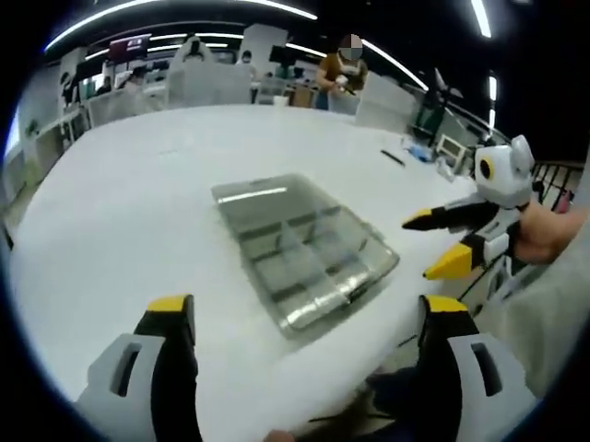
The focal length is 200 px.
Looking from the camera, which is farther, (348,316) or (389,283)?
(389,283)

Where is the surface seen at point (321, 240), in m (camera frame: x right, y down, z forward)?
(0.026, 0.038, 0.283)

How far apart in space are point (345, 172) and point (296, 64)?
4.322 meters

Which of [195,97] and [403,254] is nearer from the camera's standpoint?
[403,254]

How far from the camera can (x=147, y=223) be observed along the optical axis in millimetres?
226

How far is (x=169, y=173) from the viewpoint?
32.8 cm

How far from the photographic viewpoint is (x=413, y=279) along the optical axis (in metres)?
0.259

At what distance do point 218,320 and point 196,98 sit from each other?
1226mm

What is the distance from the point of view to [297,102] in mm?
3393

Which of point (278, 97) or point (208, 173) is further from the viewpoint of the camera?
point (278, 97)

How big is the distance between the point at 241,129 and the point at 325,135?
1.060 ft

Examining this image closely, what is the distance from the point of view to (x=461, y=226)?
19.8 centimetres

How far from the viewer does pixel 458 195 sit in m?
0.646

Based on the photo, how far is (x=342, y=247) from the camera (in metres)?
0.282

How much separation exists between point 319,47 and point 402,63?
1.954 metres

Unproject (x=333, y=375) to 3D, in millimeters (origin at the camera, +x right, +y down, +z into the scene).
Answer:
(29, 159, 143)

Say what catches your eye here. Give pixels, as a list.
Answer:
- person (338, 74)
- white table (129, 203)
- clear grey plastic compartment box (304, 250)

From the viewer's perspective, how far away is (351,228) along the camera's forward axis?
27.6cm
